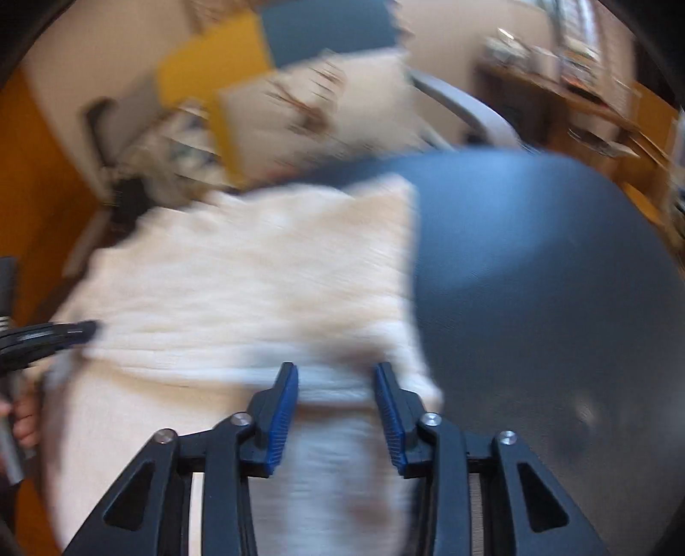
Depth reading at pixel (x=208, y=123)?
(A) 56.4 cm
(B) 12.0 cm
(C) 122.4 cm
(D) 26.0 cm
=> A
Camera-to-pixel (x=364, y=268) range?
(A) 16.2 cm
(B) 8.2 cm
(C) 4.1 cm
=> A
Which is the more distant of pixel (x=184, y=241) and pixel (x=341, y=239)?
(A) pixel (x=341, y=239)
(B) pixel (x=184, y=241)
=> B
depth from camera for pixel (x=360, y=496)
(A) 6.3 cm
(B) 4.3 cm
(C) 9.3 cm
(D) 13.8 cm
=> C
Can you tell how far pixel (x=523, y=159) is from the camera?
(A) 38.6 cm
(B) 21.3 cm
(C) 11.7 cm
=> B
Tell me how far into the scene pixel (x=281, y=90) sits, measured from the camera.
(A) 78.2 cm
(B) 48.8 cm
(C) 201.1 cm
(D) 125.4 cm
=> B
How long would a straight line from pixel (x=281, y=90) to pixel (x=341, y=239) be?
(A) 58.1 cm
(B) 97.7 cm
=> A
